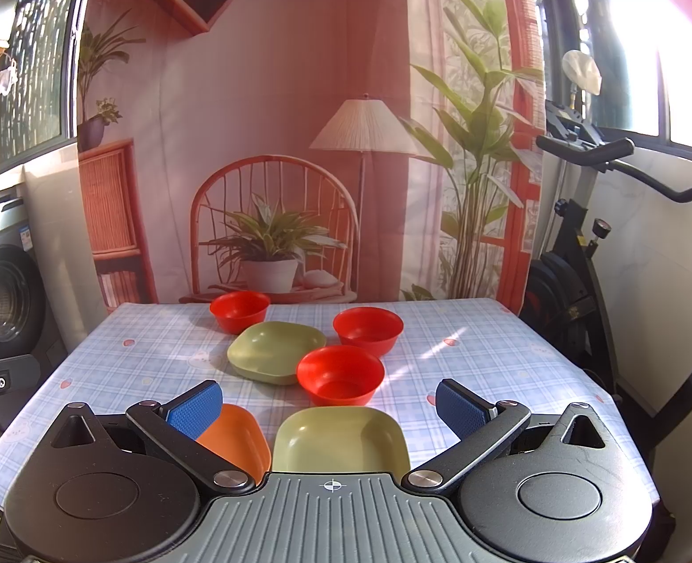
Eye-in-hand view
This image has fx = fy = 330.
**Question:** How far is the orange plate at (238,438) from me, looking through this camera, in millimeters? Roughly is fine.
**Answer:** 358 millimeters

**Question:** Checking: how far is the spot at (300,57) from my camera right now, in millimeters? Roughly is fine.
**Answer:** 605 millimeters

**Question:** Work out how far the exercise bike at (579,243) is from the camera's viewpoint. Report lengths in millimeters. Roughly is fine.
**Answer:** 751 millimeters

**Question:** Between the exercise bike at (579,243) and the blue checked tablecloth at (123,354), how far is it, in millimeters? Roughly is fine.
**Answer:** 1120 millimeters

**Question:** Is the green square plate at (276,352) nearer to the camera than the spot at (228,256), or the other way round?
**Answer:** The green square plate at (276,352)

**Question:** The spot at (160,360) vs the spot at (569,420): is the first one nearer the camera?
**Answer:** No

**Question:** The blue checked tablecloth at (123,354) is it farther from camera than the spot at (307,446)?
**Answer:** Yes

